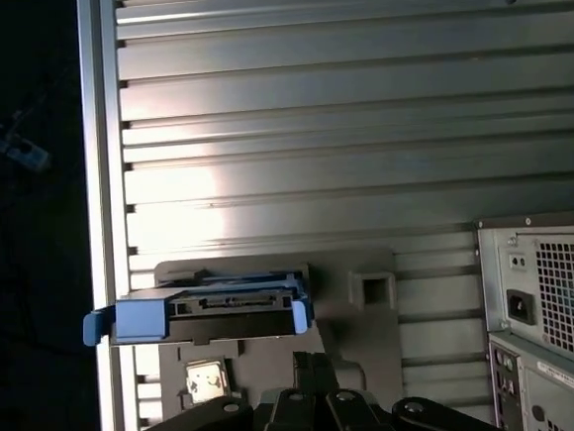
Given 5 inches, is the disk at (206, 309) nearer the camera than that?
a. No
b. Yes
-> a. No
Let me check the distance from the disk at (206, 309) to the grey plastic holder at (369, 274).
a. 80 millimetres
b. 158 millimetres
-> b. 158 millimetres
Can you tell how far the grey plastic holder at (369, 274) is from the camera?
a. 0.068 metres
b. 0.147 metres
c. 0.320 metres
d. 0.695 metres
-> c. 0.320 metres
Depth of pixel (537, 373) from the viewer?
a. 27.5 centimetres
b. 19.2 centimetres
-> a. 27.5 centimetres
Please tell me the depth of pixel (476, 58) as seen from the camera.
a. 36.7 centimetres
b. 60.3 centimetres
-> a. 36.7 centimetres
